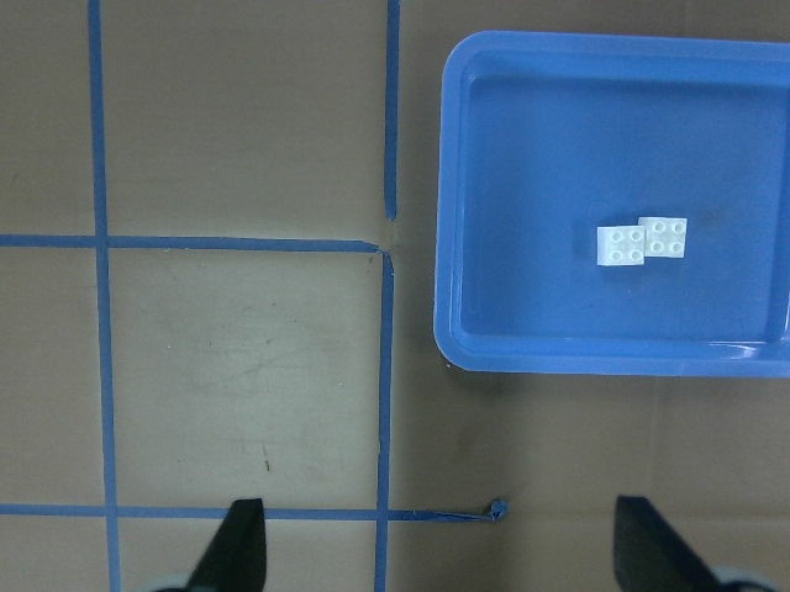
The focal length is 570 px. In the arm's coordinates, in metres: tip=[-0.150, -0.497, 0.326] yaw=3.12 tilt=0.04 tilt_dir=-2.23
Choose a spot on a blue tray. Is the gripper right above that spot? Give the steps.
Blue tray: pixel (574, 135)
Where the gripper would land: (405, 335)
Gap right in the image ≈ 0.143 m
Gap up in the image ≈ 0.165 m
Image right, in the arm's axes = (cos(yaw), sin(yaw)) = (cos(3.12), sin(3.12)) = (-1.000, 0.022)
Image up, in the arm's axes = (-sin(yaw), cos(yaw)) = (-0.022, -1.000)
Move = gap right * image right + gap up * image up = 0.143 * (-1.000, 0.022) + 0.165 * (-0.022, -1.000) = (-0.147, -0.162) m
New position = tip + move = (-0.150, -0.497) + (-0.147, -0.162) = (-0.297, -0.659) m
Length of the move = sqrt((-0.147)^2 + (-0.162)^2) = 0.219 m
Lined up (within 0.02 m)? 0.219 >= 0.02, so no
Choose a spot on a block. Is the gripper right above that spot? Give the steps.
Block: pixel (621, 243)
Where the gripper would land: (405, 335)
Gap right in the image ≈ 0.176 m
Gap up in the image ≈ 0.075 m
Image right, in the arm's axes = (cos(yaw), sin(yaw)) = (cos(3.12), sin(3.12)) = (-1.000, 0.022)
Image up, in the arm's axes = (-sin(yaw), cos(yaw)) = (-0.022, -1.000)
Move = gap right * image right + gap up * image up = 0.176 * (-1.000, 0.022) + 0.075 * (-0.022, -1.000) = (-0.178, -0.071) m
New position = tip + move = (-0.150, -0.497) + (-0.178, -0.071) = (-0.328, -0.568) m
Length of the move = sqrt((-0.178)^2 + (-0.071)^2) = 0.192 m
Lined up (within 0.02 m)? 0.192 >= 0.02, so no
